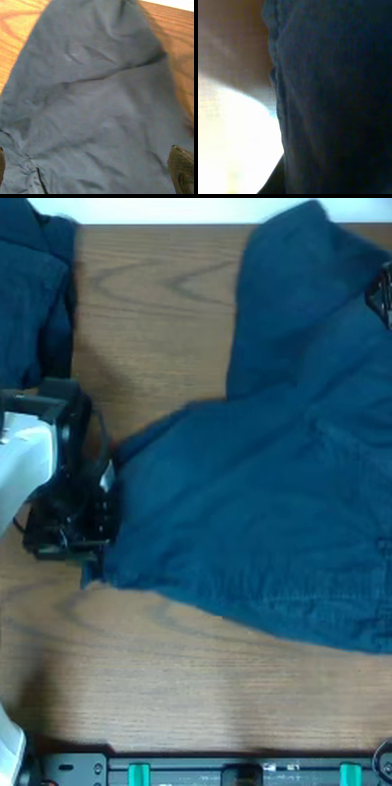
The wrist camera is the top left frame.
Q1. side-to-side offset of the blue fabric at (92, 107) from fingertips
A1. right: 10 millimeters

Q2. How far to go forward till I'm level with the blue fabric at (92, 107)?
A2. approx. 174 millimeters

